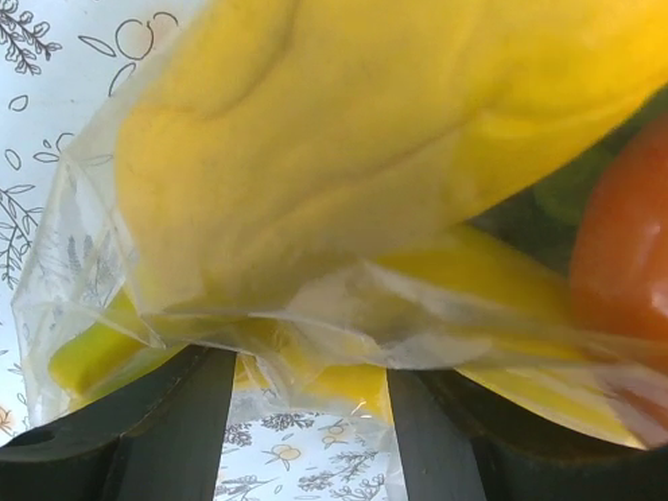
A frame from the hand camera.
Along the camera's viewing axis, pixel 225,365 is 13.7 cm out.
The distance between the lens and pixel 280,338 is 13.1 cm.
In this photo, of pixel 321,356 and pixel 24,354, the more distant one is pixel 24,354.
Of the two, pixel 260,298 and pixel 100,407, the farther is pixel 260,298.
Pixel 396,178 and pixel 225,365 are 6.5 cm apart.
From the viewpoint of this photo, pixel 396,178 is 12.3 cm away.
